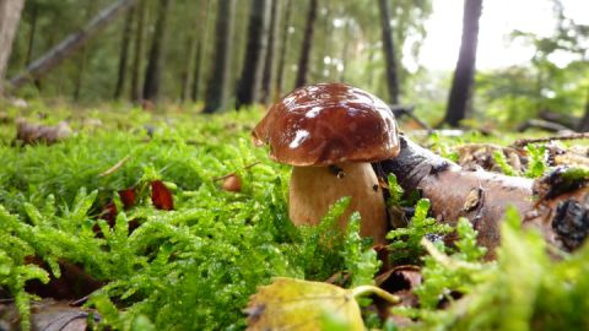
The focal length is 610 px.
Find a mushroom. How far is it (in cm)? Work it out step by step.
Position in the image: (331, 152)
Endpoints: (302, 87), (376, 243)
Size in pixels = sqrt((376 - 302)^2 + (243 - 87)^2) = 173 px
True size: about 9.0 cm
Depth = focal length * true size / size in pixels = 610 * 9.0 / 173 = 31.7 cm
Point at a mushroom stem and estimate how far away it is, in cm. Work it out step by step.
Position in the image: (335, 188)
Endpoints: (290, 185), (384, 207)
Size in pixels = sqrt((384 - 290)^2 + (207 - 185)^2) = 97 px
True size: about 5.5 cm
Depth = focal length * true size / size in pixels = 610 * 5.5 / 97 = 34.6 cm
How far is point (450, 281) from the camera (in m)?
0.239
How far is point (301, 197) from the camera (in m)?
0.350
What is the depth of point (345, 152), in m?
0.306
